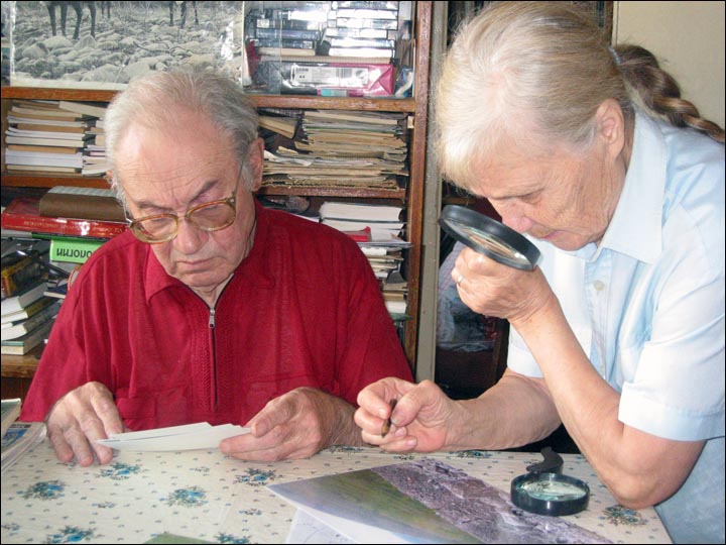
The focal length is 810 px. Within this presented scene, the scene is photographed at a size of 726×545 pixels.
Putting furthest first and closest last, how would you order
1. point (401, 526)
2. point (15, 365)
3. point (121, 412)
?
point (15, 365) > point (121, 412) > point (401, 526)

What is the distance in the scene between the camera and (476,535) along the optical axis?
42.4 inches

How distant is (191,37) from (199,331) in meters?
1.23

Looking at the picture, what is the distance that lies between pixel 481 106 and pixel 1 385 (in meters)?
2.05

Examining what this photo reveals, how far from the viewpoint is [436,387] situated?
1376 millimetres

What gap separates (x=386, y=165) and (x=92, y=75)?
0.98 meters

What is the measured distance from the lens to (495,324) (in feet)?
9.80

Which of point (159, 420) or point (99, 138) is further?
point (99, 138)

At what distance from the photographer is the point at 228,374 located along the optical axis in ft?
5.67

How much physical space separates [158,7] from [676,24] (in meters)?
1.74

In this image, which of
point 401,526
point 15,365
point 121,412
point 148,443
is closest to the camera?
point 401,526

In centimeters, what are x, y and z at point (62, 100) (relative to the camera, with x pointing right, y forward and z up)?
(-97, 260, 56)

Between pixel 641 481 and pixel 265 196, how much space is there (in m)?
1.81

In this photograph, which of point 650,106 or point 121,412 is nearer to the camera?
point 650,106

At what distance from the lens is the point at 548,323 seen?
4.19 ft

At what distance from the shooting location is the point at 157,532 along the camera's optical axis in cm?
109

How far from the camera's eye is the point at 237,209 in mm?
1674

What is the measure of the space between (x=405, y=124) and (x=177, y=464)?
1578 mm

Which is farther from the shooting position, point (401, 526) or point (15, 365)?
point (15, 365)

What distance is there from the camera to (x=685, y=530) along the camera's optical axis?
1253 mm

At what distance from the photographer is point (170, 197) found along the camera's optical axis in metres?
1.58

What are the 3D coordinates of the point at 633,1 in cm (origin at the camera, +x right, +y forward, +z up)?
(93, 278, 93)

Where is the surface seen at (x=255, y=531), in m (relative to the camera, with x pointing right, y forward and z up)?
(-0.15, 1.09, -0.35)
